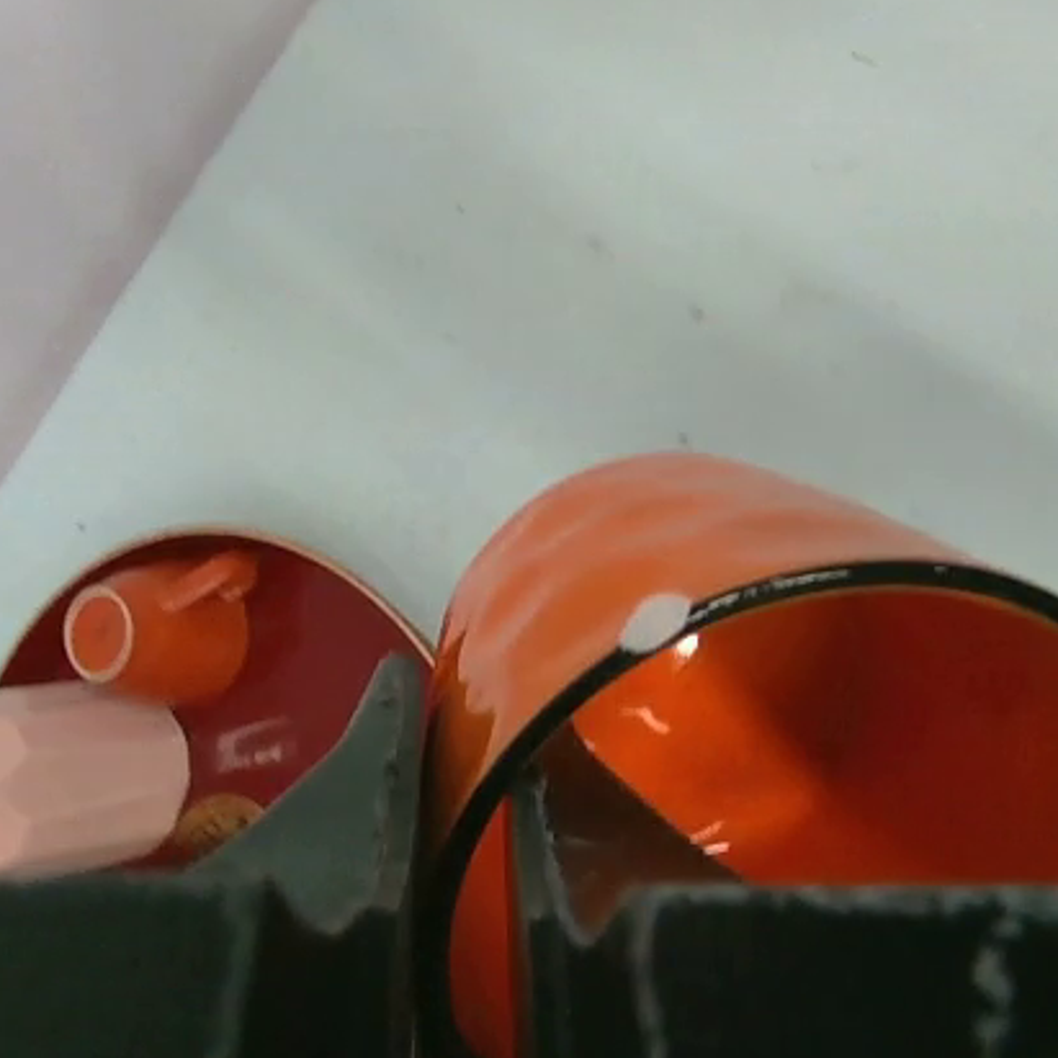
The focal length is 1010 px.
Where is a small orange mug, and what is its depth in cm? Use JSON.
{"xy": [158, 634], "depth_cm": 41.7}
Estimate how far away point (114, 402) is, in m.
0.49
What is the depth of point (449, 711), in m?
0.10
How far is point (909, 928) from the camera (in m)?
0.03
